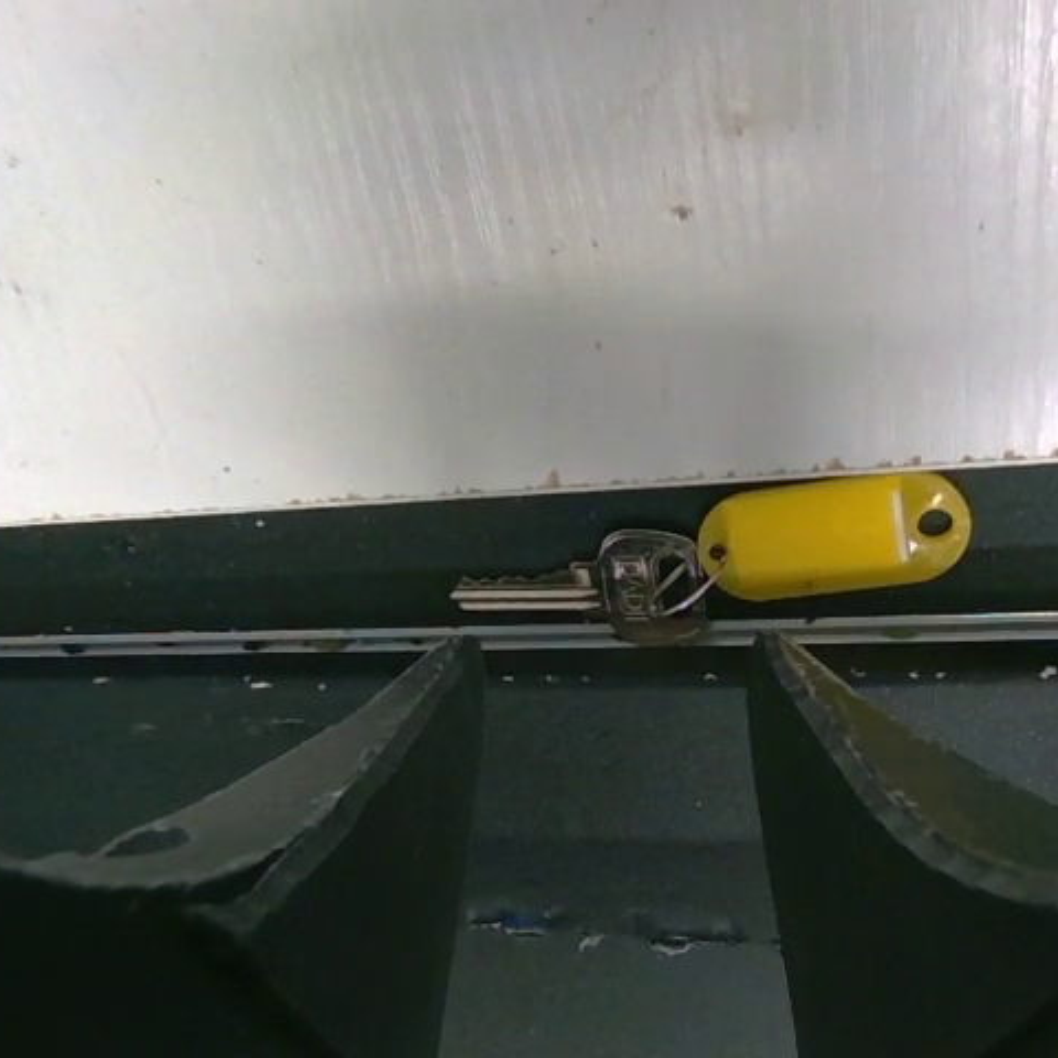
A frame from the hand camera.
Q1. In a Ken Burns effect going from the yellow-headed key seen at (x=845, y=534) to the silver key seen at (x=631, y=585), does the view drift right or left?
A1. left

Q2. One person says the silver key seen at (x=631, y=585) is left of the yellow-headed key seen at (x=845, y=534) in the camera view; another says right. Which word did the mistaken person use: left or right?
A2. right

